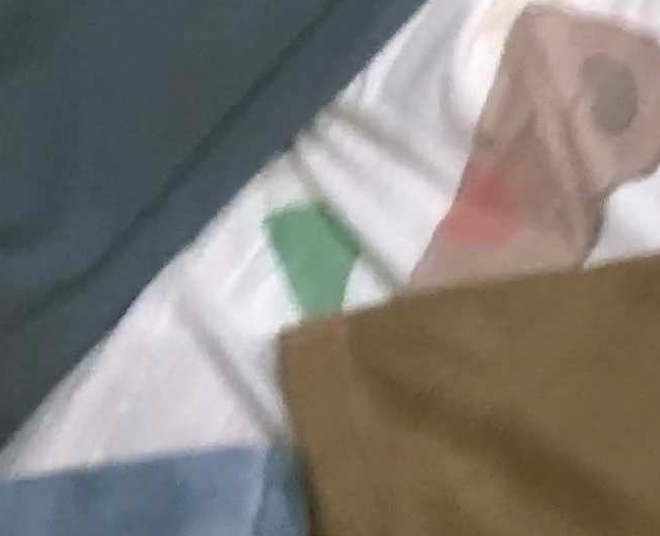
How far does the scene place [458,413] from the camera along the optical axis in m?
0.207

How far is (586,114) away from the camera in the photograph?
0.867 feet

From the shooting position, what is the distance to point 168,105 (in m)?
0.253

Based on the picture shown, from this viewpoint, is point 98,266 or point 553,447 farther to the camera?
point 98,266

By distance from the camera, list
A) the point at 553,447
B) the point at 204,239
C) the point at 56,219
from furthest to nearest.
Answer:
the point at 204,239
the point at 56,219
the point at 553,447

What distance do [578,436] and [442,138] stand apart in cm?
13.3

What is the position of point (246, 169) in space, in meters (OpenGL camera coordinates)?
(-0.033, 0.039, -0.294)

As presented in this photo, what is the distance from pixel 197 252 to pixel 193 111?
5.8cm

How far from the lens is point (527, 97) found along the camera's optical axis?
273 millimetres

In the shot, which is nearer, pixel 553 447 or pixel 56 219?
pixel 553 447

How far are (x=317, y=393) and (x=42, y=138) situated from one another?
0.398ft

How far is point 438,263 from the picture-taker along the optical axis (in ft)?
0.856

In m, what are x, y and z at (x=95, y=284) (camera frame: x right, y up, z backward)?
(-0.085, -0.003, -0.264)

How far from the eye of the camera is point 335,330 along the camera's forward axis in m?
0.233

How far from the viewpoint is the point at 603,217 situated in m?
0.252

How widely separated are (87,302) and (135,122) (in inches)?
2.62

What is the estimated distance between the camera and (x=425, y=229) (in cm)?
27.3

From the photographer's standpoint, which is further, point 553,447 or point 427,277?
point 427,277

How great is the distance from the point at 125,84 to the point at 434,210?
0.120 m

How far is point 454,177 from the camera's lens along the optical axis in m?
0.280

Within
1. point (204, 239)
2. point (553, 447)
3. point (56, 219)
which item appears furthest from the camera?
point (204, 239)

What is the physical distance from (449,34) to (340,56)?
0.043 metres

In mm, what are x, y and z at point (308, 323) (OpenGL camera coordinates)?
(-7, -17, -238)
